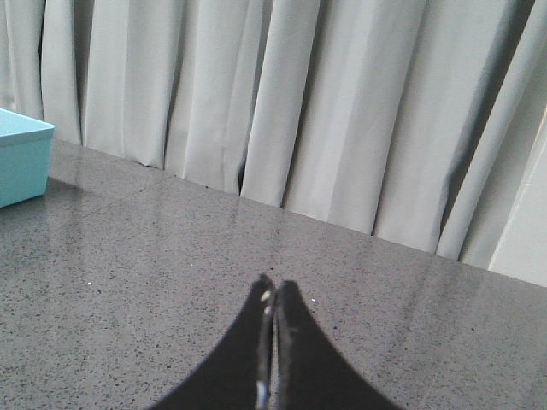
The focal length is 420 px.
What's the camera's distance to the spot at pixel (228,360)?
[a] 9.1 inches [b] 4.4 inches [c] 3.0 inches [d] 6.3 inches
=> c
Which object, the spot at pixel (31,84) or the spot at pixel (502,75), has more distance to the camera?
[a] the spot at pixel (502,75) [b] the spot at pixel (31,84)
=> b
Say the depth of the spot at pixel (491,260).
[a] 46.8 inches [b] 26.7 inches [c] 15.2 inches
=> b
